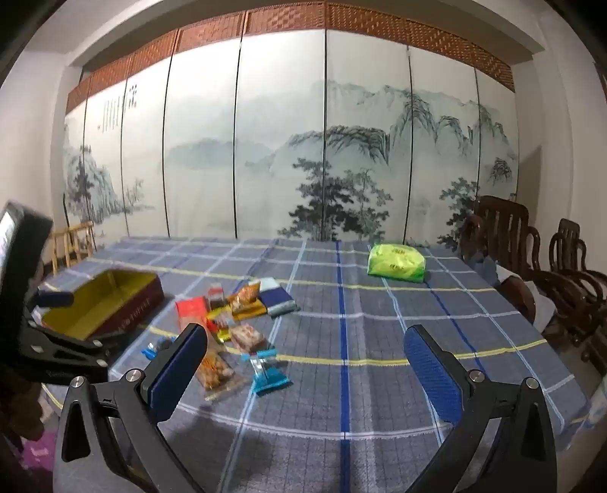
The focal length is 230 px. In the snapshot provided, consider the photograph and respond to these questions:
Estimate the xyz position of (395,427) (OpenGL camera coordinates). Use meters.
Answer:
(0.092, -0.173, -0.177)

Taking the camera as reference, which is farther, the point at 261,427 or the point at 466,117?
the point at 466,117

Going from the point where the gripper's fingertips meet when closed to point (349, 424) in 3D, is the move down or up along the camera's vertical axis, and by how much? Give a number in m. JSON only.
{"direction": "down", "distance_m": 0.130}

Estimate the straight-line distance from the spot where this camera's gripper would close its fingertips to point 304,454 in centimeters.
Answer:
14.5

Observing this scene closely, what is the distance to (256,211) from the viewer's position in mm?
1262

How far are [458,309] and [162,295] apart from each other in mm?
554

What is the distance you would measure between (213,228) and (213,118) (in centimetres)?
65.6

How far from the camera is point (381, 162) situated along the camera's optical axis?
1111 mm

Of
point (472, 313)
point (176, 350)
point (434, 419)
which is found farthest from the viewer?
point (472, 313)

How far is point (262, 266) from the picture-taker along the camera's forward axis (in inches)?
19.79

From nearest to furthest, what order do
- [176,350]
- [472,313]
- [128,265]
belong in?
[176,350] → [472,313] → [128,265]

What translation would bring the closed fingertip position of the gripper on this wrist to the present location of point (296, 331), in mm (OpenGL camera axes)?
(-13, -69, -190)

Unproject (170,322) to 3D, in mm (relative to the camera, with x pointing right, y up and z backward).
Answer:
(-207, -101, -310)

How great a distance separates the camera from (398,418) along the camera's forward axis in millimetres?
187

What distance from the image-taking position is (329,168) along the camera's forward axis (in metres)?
1.130

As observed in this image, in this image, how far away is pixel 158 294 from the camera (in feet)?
1.224

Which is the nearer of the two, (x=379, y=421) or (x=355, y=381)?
(x=379, y=421)

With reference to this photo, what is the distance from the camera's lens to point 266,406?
205 millimetres

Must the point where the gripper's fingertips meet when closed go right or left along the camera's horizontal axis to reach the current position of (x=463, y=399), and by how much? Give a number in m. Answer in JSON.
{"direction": "right", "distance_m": 0.049}

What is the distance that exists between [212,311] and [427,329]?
341 millimetres

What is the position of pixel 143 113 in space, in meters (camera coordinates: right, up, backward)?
(-1.074, 0.961, -1.056)

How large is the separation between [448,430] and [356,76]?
1.353 meters

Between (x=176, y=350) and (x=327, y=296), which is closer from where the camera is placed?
(x=176, y=350)

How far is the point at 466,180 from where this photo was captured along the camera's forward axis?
110.1 cm

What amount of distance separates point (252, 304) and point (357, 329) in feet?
0.551

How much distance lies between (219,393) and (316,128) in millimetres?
1167

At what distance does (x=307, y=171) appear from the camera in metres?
1.149
